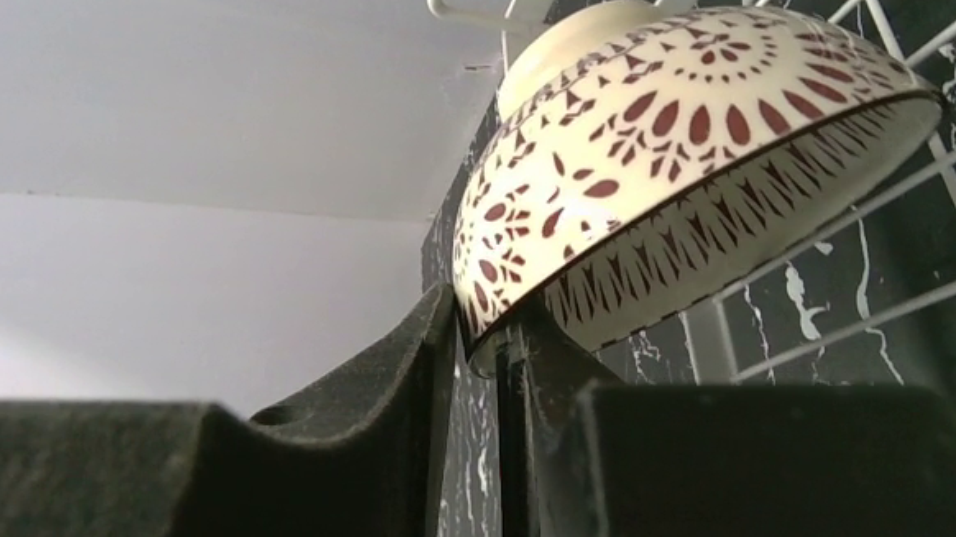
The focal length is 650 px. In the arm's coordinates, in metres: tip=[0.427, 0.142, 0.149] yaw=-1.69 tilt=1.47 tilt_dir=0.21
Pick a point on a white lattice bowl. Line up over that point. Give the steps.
White lattice bowl: pixel (703, 137)
Where the gripper would land: (918, 322)
Offset right in the picture: about 0.070 m (as if seen from straight overhead; perspective puts the point's pixel left of the landing spot)
Offset up in the picture: about 0.008 m
Picture right, in the arm's axes = (cos(yaw), sin(yaw)) = (cos(-1.69), sin(-1.69)) = (-0.119, -0.993)
Picture up, in the arm's axes = (-sin(yaw), cos(yaw)) = (0.993, -0.119)
Move = offset right * picture right + offset up * picture up = 0.070 * (-0.119, -0.993) + 0.008 * (0.993, -0.119) = (0.000, -0.070) m
Target = tip + move = (0.427, 0.142) + (0.000, -0.070) = (0.427, 0.072) m
Length of the move = sqrt(0.000^2 + (-0.070)^2) = 0.070 m
Lined up already (within 0.02 m)? 0.070 >= 0.02, so no
